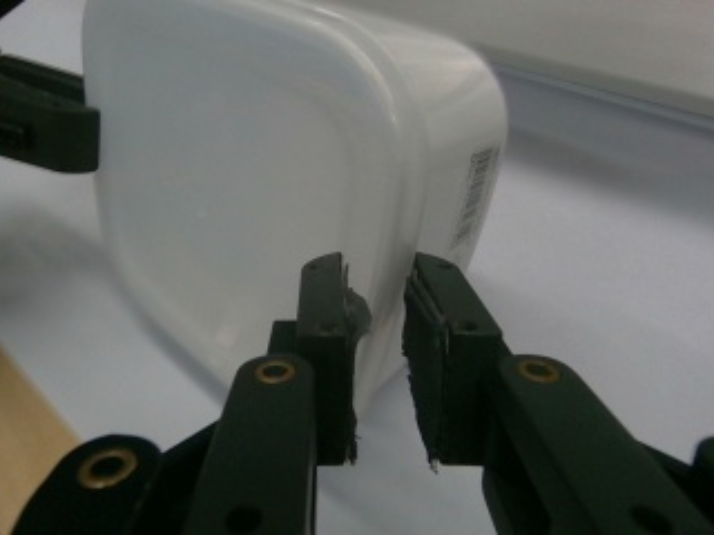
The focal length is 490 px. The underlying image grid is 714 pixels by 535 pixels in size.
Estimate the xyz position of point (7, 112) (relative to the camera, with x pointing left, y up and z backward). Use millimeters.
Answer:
(114, 51, -151)

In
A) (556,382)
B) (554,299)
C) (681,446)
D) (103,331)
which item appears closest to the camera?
(556,382)

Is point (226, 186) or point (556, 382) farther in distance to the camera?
point (226, 186)

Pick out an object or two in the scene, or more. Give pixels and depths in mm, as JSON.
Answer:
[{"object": "box", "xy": [253, 166], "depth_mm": 130}]

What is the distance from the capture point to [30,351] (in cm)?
22.2

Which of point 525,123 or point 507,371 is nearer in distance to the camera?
point 507,371

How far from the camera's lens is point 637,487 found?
4.8 centimetres

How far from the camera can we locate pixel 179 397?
0.19 metres

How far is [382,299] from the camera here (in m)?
0.11

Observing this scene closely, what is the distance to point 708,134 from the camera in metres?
0.20

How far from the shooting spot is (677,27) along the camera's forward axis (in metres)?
0.22

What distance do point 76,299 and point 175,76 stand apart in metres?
0.14

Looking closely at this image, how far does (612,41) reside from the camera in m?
0.22

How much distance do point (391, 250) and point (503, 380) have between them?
0.04 metres

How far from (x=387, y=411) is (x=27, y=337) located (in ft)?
0.59

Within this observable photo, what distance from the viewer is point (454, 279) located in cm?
9.1

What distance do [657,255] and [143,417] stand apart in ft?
0.68

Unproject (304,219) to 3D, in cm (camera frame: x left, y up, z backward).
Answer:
(1.3, 1.2, -12.1)
